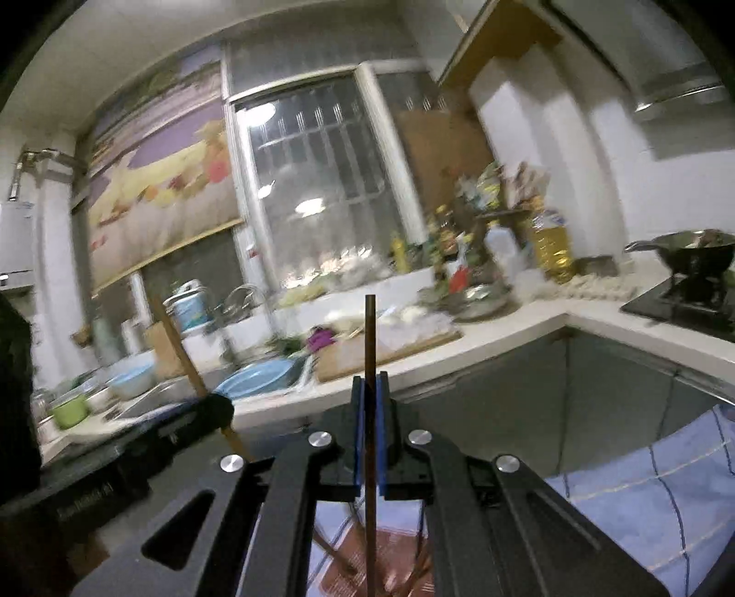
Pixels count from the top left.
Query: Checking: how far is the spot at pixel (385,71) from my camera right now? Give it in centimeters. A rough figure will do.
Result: 115 cm from the camera.
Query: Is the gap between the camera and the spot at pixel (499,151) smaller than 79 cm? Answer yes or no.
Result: No.
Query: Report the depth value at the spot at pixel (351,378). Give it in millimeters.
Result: Roughly 656 mm.
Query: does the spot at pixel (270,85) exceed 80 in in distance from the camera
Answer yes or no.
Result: No.
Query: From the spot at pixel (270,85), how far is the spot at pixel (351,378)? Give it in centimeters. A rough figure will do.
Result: That's roughly 145 cm.
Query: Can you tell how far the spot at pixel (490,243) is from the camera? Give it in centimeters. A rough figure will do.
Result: Roughly 96 cm.
